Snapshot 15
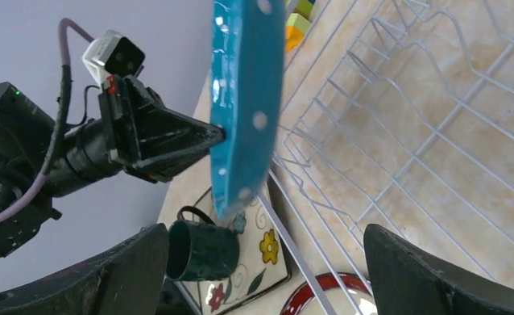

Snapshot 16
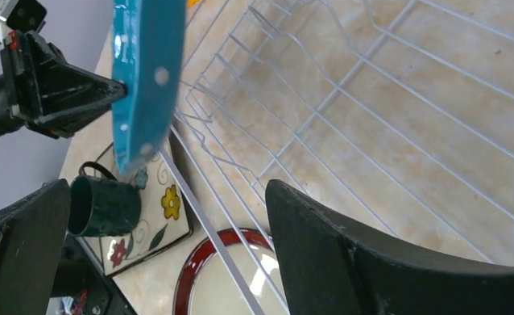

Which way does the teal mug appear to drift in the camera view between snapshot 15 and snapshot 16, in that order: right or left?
left
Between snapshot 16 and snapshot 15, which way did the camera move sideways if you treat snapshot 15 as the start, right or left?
right
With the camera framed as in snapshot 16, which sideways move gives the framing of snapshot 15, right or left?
left
